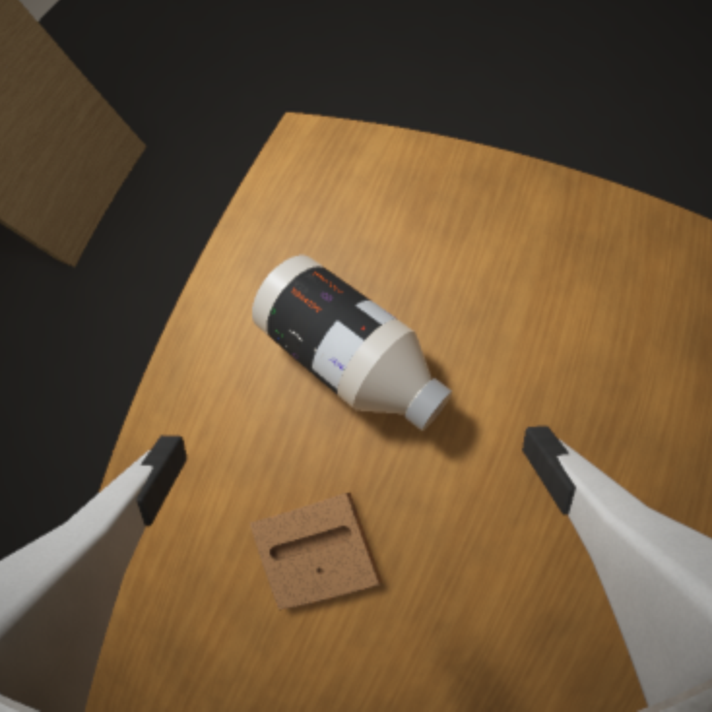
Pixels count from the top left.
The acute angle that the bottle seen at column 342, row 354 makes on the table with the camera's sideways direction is 40 deg.
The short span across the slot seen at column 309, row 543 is 1 cm.
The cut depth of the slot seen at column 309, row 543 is 1 cm.
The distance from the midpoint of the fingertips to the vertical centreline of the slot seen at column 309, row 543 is 9 cm.
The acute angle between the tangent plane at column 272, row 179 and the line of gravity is 90 deg.
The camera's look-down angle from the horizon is 70 deg.
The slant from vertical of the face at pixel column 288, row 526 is 90 deg.
